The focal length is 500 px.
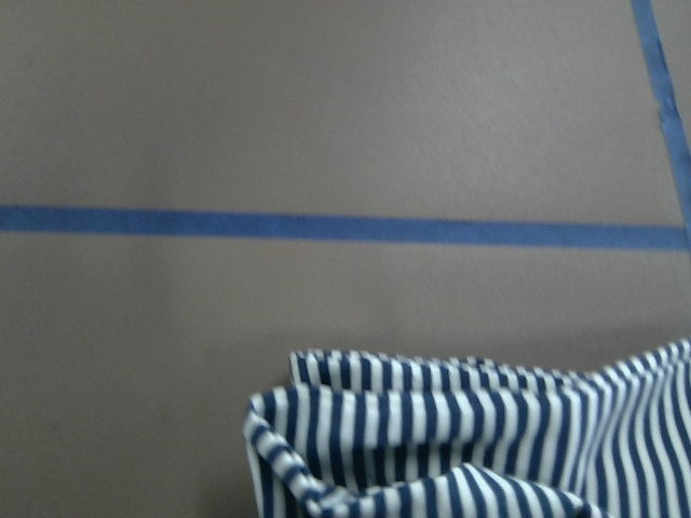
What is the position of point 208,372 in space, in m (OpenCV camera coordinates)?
(-0.046, 0.037, 0.169)

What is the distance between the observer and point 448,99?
0.683 ft

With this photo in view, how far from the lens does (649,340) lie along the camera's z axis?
0.182 meters

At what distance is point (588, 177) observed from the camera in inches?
7.93

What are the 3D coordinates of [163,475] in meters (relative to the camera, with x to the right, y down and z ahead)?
(-0.058, 0.068, 0.158)

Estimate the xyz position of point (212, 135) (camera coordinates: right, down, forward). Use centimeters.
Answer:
(-5.2, -4.9, 19.6)

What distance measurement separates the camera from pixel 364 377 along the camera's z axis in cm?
16.1

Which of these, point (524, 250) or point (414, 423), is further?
point (524, 250)

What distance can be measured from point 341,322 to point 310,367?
22mm

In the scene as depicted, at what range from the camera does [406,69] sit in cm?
21.1

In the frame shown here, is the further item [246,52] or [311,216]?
[246,52]

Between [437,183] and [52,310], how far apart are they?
0.146 meters

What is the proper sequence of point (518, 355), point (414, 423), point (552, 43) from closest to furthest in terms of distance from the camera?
point (414, 423)
point (518, 355)
point (552, 43)

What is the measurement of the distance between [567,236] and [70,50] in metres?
0.212

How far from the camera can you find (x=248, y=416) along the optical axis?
160 millimetres

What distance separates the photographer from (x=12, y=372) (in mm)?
165

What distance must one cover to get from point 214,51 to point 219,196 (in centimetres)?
6.6

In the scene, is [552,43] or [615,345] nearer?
[615,345]

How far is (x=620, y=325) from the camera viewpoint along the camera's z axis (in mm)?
183

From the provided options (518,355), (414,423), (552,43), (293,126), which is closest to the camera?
(414,423)

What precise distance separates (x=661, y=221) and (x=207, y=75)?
0.190m

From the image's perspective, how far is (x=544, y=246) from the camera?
0.626ft

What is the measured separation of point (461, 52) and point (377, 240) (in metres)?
0.095
